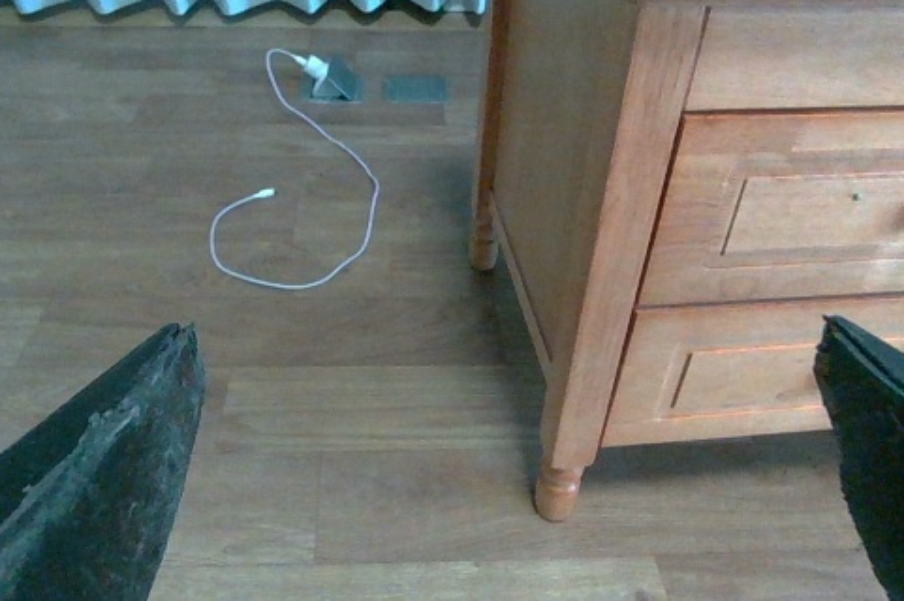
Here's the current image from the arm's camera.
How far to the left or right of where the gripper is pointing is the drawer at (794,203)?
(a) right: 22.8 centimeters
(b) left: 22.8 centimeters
(a)

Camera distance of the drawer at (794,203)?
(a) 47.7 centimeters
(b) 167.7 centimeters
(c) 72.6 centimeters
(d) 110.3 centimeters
(a)

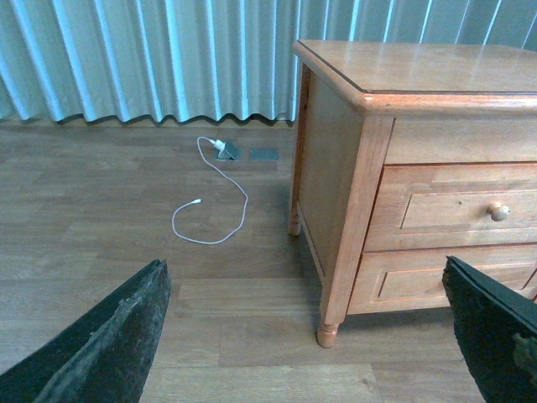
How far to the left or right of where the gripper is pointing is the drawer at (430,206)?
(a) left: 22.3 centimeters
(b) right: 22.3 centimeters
(b)

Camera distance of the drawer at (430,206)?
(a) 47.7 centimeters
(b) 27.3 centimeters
(a)

